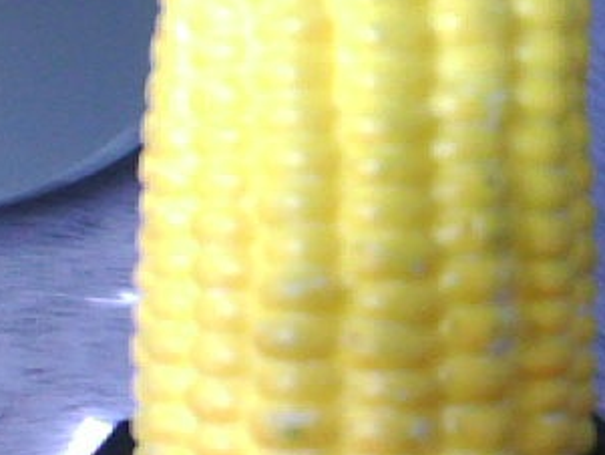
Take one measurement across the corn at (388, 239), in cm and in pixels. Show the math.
Real span ≈ 4.2 cm
Edge pixels: (139, 239), (591, 239)
Span in the image = 591 − 139 = 452 px
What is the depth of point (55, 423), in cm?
30.7
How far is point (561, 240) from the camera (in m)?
0.09
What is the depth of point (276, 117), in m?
0.08
